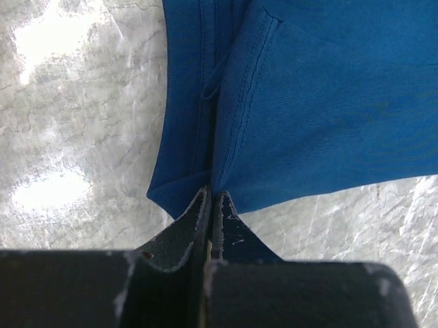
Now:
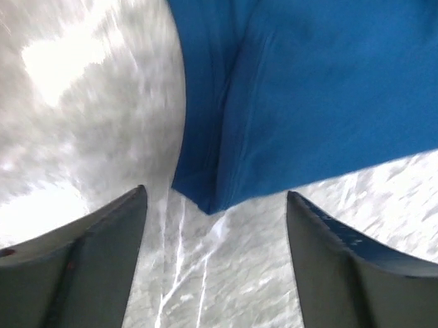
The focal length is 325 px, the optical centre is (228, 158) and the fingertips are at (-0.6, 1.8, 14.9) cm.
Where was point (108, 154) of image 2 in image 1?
[95, 139]
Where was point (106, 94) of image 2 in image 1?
[88, 70]
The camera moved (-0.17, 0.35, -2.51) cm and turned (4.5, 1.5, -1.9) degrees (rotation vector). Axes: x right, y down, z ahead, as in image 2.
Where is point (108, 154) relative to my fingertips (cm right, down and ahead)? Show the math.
Match in image 1: (95, 139)
Lens distortion: small
With the camera's turn undone = (95, 139) rotated by (-4.5, -1.5, 1.9) degrees = (86, 160)
Parallax in x = 86 - 108 = -22 px
Pixels from centre = 86 - 228 = -142 px
Depth = (focal length · move right - pixels from centre · move ahead) / parallax = (325 · (-0.17) - (-142) · (-2.51)) / (-22) = (-55.25 - 356.42) / (-22) = -411.67 / (-22) = 18.7 cm
Right of the camera = (x - centre x) · depth / focal length = (108 - 228) · 18.7 / 325 = -6.9 cm
Down from the camera = (y - centre y) · depth / focal length = (154 - 158) · 18.7 / 325 = -0.2 cm
Offset = (right, down, depth) - fingertips = (-6.9, -0.2, 18.7) - (-0.6, 1.8, 14.9) = (-6.3, -2.0, 3.8) cm
Would the fingertips close on that exact spot? no
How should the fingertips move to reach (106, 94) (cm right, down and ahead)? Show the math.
Match in image 1: (88, 70)
Lens distortion: small
With the camera's turn undone = (88, 70) rotated by (-4.5, -1.5, 1.9) degrees = (83, 91)
Parallax in x = 83 - 106 = -23 px
Pixels from centre = 83 - 228 = -145 px
Depth = (focal length · move right - pixels from centre · move ahead) / parallax = (325 · (-0.17) - (-145) · (-2.51)) / (-23) = (-55.25 - 363.95) / (-23) = -419.2 / (-23) = 18.2 cm
Right of the camera = (x - centre x) · depth / focal length = (106 - 228) · 18.2 / 325 = -6.8 cm
Down from the camera = (y - centre y) · depth / focal length = (94 - 158) · 18.2 / 325 = -3.6 cm
Offset = (right, down, depth) - fingertips = (-6.8, -3.6, 18.2) - (-0.6, 1.8, 14.9) = (-6.2, -5.4, 3.3) cm
Would the fingertips close on that exact spot? no
